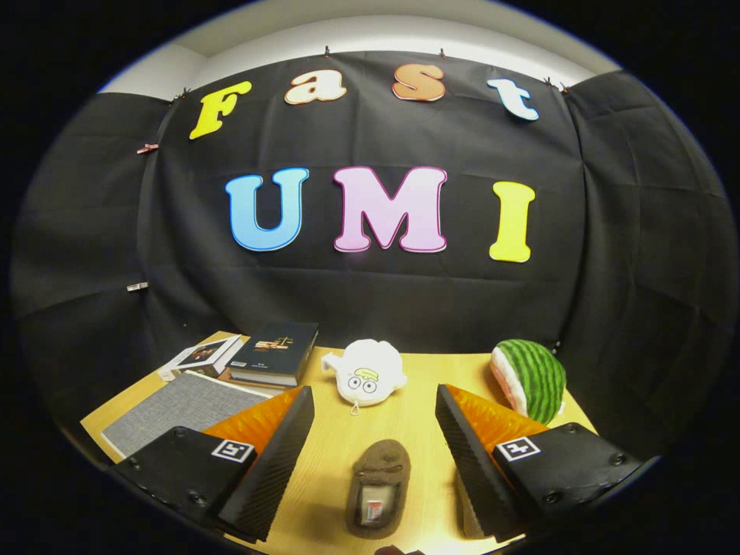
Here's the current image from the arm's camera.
1. Which is closer to where the photo was taken from, point <483, 364> or point <342, 395>?
point <342, 395>
2. What distance separates point <461, 193> from the camera?
777 millimetres
3. What depth would a depth sensor at the camera report for point <195, 166>?
832 millimetres
4. quick check: point <425, 427> or point <314, 280> closer to cam?
point <425, 427>
5. Depth estimate for point <362, 448>, please.
376 millimetres
